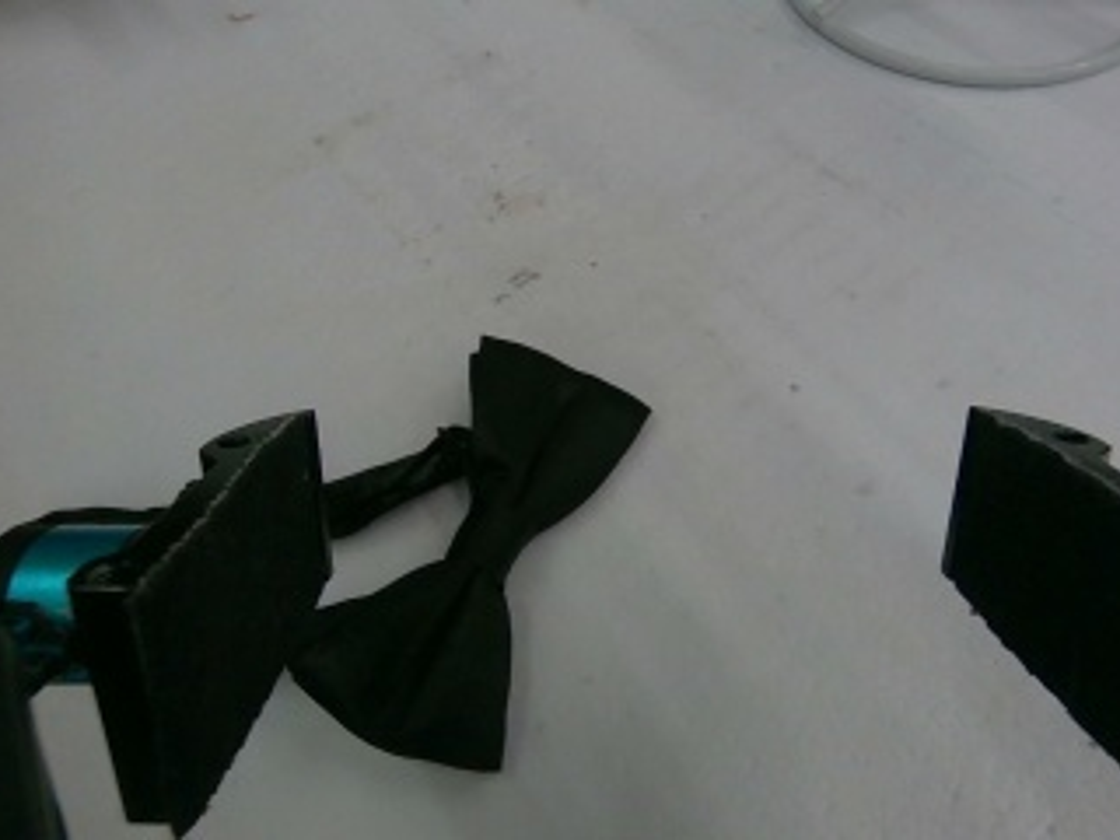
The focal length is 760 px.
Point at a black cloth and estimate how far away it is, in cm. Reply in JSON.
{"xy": [400, 663], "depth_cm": 15.6}
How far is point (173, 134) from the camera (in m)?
0.28
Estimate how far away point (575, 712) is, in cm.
16.5
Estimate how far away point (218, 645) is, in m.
0.07
